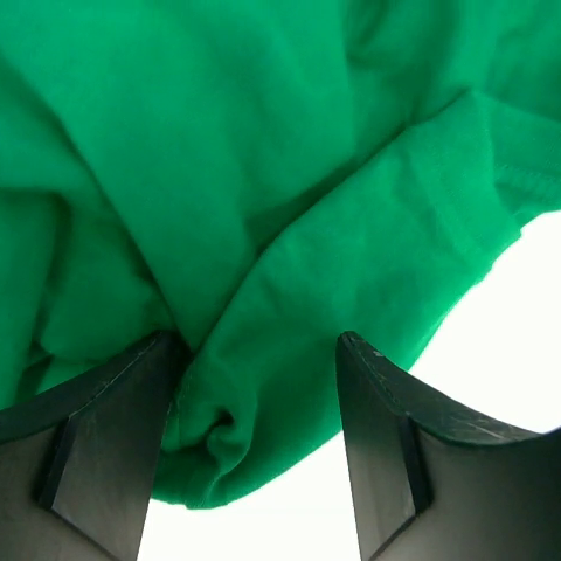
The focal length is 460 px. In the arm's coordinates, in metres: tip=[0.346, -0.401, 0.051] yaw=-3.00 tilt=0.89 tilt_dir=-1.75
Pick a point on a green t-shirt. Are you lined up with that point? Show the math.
Green t-shirt: at (260, 178)
Where the gripper would land if it went straight down: (253, 339)
Error right in the image ≈ -0.001 m
Error up in the image ≈ 0.051 m
Image right, in the arm's axes = (cos(yaw), sin(yaw)) = (cos(-3.00), sin(-3.00)) = (-0.990, -0.141)
Image up, in the arm's axes = (-sin(yaw), cos(yaw)) = (0.141, -0.990)
Move = error right × image right + error up × image up = -0.001 × (-0.990, -0.141) + 0.051 × (0.141, -0.990) = (0.008, -0.050) m
Target = tip + move = (0.346, -0.401) + (0.008, -0.050) = (0.354, -0.451) m
Length of the move = √(0.008² + (-0.050)²) = 0.051 m
Lined up (within 0.02 m)? 0.051 ≥ 0.02, so no
